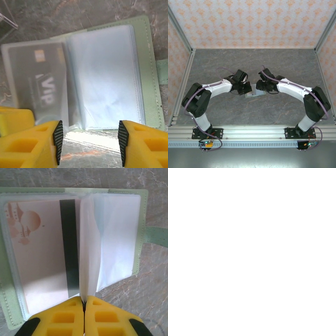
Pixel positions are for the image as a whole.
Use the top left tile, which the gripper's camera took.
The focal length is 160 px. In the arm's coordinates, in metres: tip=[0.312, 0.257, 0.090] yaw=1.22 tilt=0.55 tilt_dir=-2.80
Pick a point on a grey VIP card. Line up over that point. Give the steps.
Grey VIP card: pixel (40, 82)
Where the gripper would land: (116, 100)
Offset right in the picture ≈ -0.064 m
Offset up in the picture ≈ 0.018 m
Picture right, in the arm's axes = (cos(yaw), sin(yaw)) = (cos(1.22), sin(1.22)) = (0.344, 0.939)
Picture up, in the arm's axes = (-sin(yaw), cos(yaw)) = (-0.939, 0.344)
Move = offset right · picture right + offset up · picture up = -0.064 · (0.344, 0.939) + 0.018 · (-0.939, 0.344) = (-0.039, -0.054) m
Goal = tip + move = (0.312, 0.257) + (-0.039, -0.054) = (0.273, 0.203) m
Length of the move = √((-0.039)² + (-0.054)²) = 0.067 m
Lined up to begin with (within 0.02 m)? 0.067 ≥ 0.02, so no
